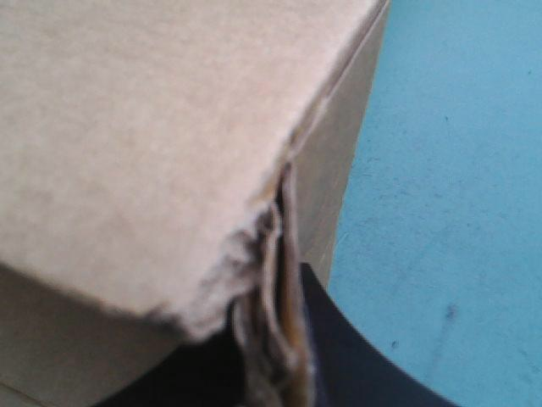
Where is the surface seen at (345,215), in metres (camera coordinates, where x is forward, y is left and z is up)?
(0.262, -0.047, -0.020)

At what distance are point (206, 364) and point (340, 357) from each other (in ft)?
0.077

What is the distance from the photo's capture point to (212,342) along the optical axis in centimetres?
7.9

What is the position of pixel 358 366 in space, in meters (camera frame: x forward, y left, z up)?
(0.071, -0.015, -0.031)

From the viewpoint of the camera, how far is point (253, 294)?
83 mm

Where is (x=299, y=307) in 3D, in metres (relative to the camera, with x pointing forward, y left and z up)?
(0.092, -0.006, -0.027)

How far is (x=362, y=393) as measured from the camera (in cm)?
6.2

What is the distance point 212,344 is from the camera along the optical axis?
0.078 meters

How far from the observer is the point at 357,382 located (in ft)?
0.216

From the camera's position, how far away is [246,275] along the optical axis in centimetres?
8.4

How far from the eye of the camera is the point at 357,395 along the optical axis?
62 mm

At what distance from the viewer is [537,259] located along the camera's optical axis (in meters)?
0.245

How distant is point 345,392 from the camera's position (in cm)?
6.3
